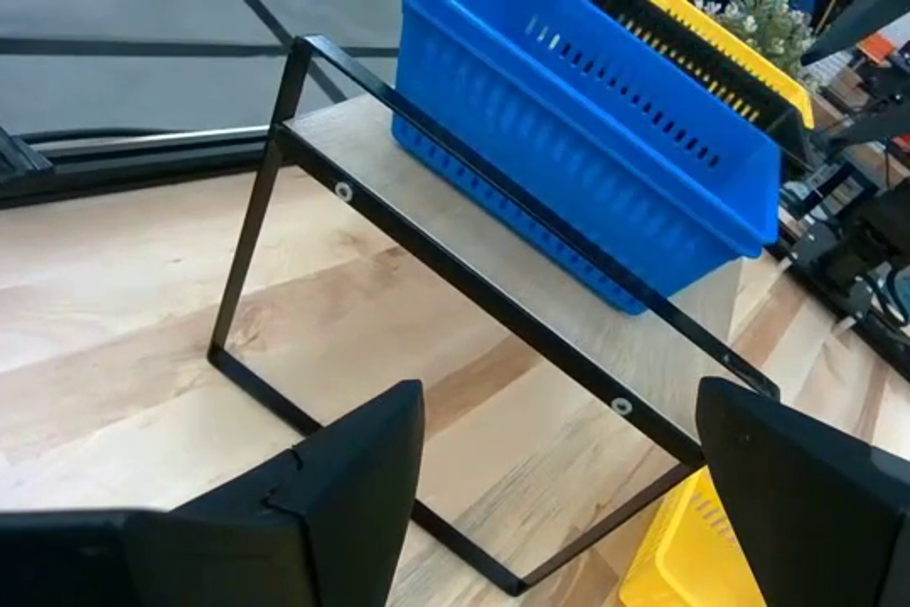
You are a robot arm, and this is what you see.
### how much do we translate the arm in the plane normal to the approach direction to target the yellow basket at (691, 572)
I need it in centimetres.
10 centimeters right, 22 centimeters down

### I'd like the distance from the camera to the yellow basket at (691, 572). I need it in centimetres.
34 centimeters

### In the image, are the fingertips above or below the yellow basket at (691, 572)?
above

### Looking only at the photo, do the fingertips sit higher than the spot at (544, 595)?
yes

